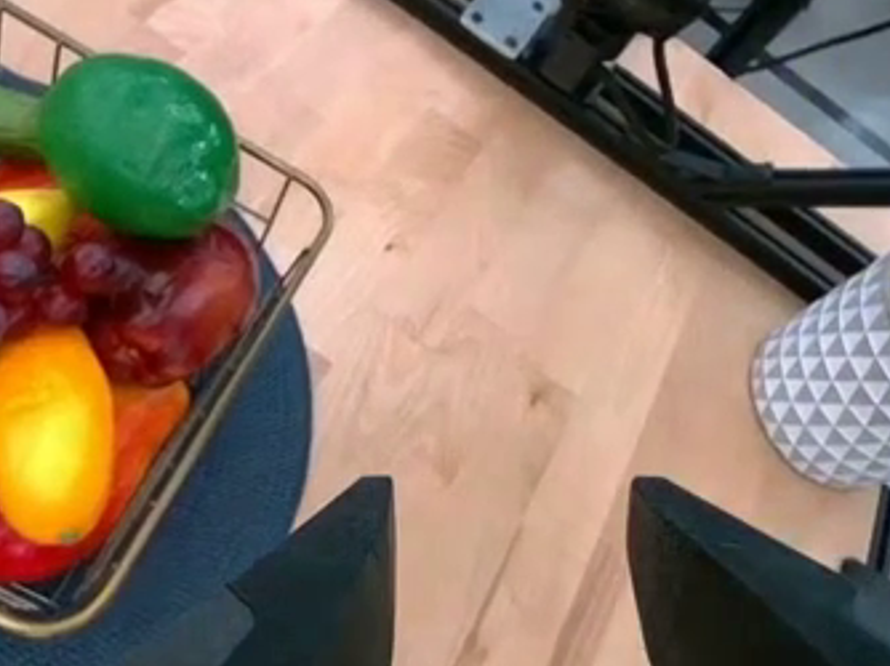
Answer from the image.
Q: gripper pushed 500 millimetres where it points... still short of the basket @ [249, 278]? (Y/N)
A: N.
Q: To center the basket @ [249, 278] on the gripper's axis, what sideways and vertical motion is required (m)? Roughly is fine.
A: Left: 0.09 metres, down: 0.04 metres.
